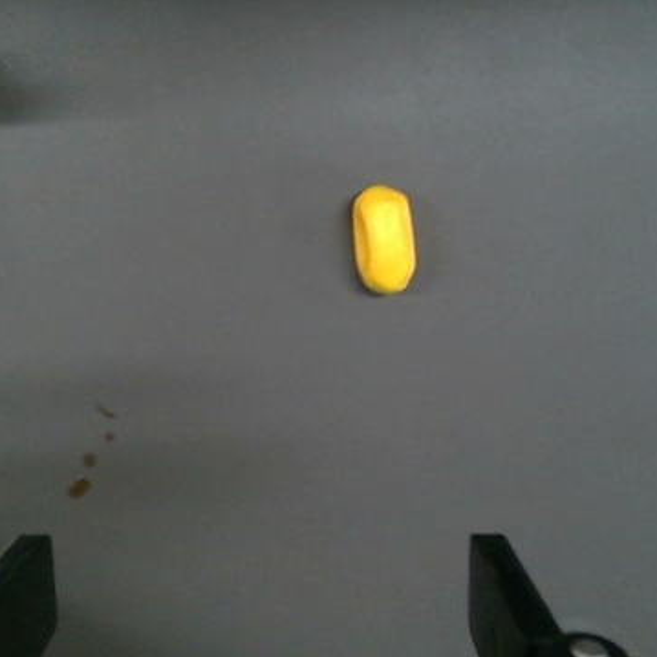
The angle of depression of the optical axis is 77°.
